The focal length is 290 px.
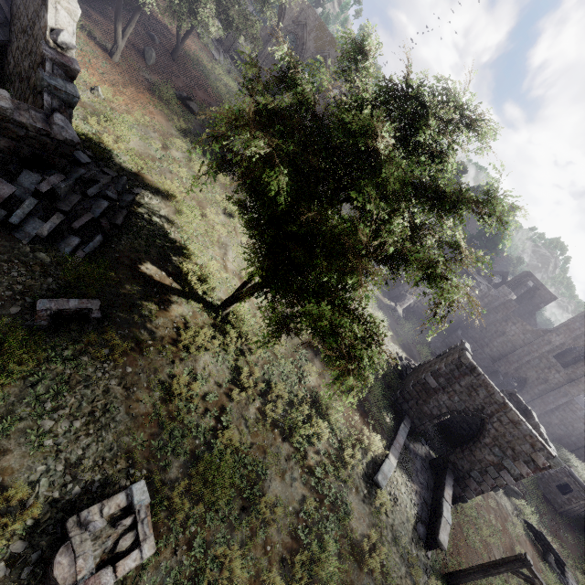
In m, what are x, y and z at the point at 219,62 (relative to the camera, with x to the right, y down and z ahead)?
(-7.24, -22.90, 29.14)

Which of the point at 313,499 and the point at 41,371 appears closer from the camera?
the point at 41,371

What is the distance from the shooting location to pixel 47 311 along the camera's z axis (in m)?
6.95

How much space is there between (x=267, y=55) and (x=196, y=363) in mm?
38715

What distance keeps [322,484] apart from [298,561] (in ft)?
7.76

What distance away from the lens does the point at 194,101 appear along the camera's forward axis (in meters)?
19.3

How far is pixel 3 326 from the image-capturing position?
645cm

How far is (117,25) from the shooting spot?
1484 centimetres

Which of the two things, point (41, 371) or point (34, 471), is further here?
point (41, 371)

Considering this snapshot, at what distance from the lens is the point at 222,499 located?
7840 mm

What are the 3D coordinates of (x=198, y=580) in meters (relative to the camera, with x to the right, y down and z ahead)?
(-2.09, 6.43, 6.52)

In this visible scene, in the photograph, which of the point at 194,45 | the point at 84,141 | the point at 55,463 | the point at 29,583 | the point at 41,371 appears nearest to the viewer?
the point at 29,583

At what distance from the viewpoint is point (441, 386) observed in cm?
1554

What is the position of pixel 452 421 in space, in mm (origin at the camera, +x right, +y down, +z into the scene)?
(11089, 8940, 20219)

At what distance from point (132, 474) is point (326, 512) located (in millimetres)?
6315

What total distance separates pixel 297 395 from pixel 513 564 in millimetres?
9720

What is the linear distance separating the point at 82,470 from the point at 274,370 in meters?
6.97

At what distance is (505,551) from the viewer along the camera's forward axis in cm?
1681

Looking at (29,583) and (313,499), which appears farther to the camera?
(313,499)

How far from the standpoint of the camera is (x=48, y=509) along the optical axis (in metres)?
5.50

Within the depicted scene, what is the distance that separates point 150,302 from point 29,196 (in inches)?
165

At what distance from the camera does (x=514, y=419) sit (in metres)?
14.0

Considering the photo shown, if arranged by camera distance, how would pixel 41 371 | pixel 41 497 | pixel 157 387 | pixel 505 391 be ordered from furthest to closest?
1. pixel 505 391
2. pixel 157 387
3. pixel 41 371
4. pixel 41 497
